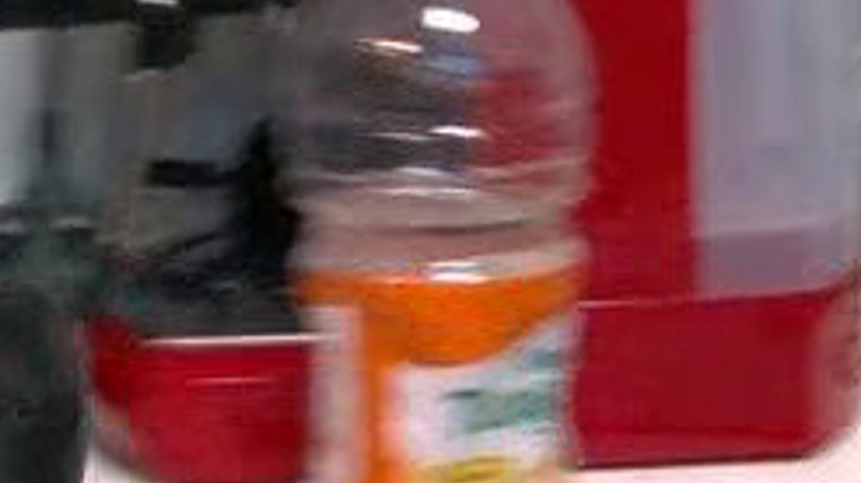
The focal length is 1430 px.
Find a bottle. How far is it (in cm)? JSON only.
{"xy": [435, 82], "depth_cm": 25.9}
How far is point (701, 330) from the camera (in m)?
0.420
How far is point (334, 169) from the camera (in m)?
0.262
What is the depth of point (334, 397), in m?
0.273
